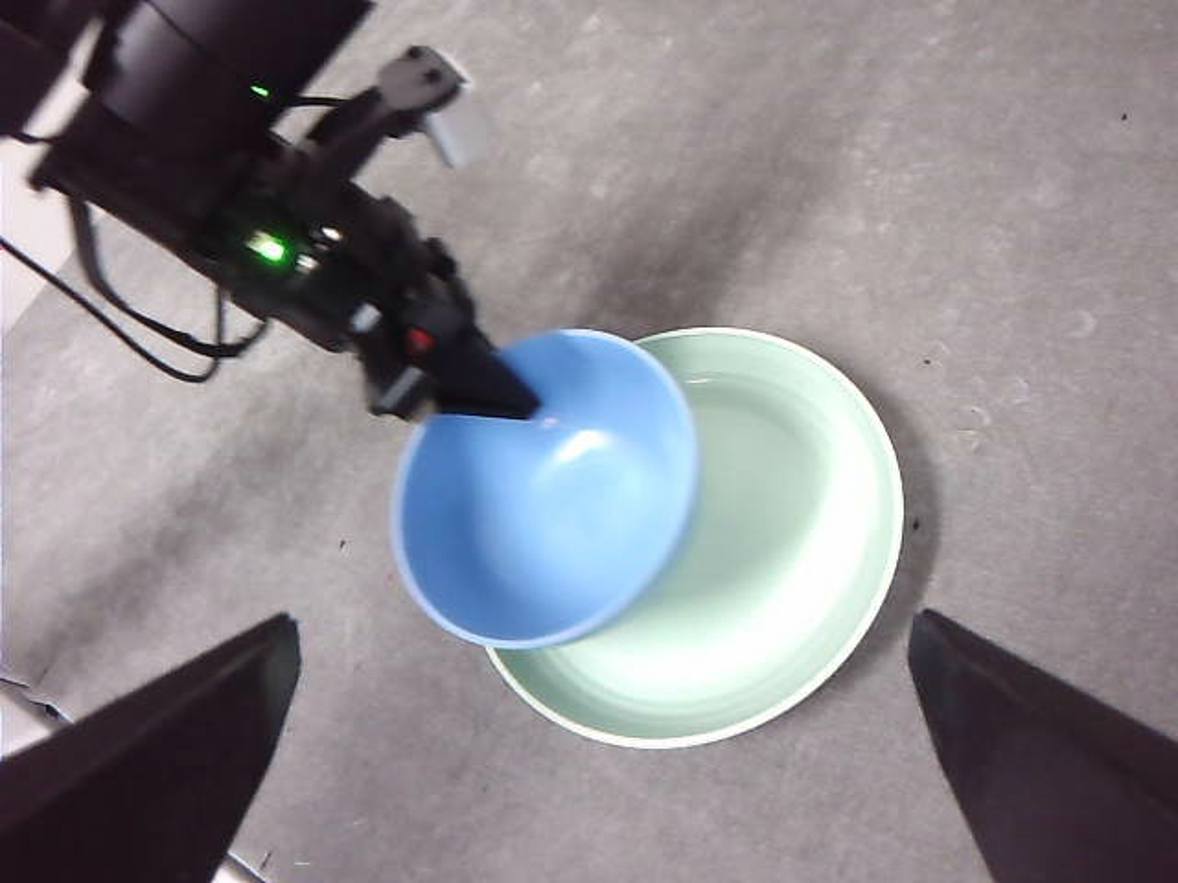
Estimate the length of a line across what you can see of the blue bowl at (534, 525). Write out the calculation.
Real size ~ 13.9 cm
Opposite edges: (424, 607), (672, 381)
Apparent size = sqrt((672 - 424)**2 + (607 - 381)**2) = 336 px
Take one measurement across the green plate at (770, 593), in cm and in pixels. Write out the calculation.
Real size ~ 18.6 cm
Opposite edges: (627, 745), (817, 356)
Apparent size = sqrt((817 - 627)**2 + (745 - 356)**2) = 433 px
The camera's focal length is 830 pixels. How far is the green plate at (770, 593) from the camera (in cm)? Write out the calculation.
Depth = focal length * real size / apparent size = 830 * 18.6 / 433 = 35.7 cm
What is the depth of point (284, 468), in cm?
51.2
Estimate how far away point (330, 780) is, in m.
0.393
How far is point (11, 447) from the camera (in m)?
0.639
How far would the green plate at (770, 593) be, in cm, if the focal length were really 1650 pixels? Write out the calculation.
Depth = focal length * real size / apparent size = 1650 * 18.6 / 433 = 70.9 cm
